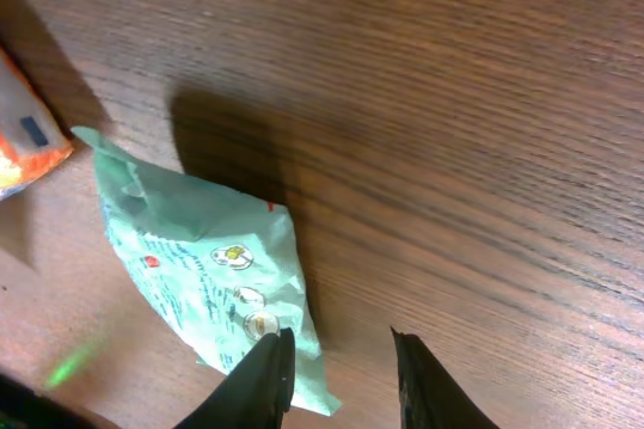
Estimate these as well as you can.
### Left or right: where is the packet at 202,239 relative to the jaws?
Left.

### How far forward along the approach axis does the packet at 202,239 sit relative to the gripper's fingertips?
2.9 centimeters.

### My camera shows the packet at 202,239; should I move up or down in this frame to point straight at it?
Up.

